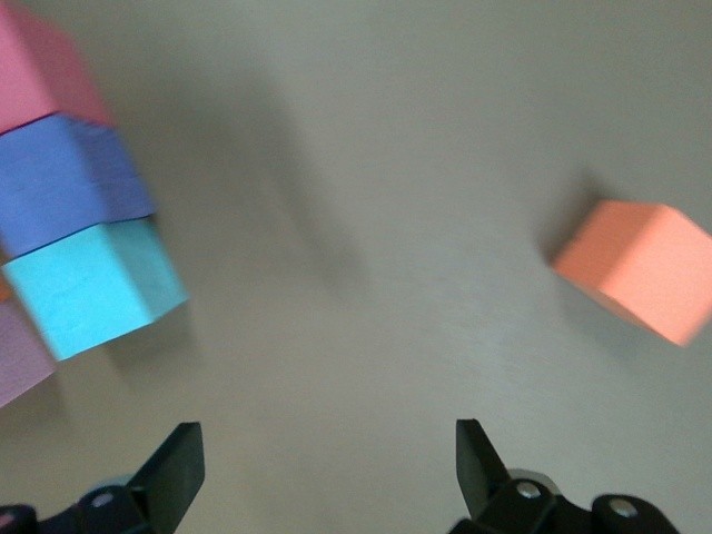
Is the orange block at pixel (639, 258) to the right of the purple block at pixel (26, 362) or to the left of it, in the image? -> right
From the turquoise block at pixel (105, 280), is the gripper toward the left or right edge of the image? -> right
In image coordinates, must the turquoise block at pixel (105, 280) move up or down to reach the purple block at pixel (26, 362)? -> down
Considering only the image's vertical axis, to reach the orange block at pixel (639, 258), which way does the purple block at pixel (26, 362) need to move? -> up
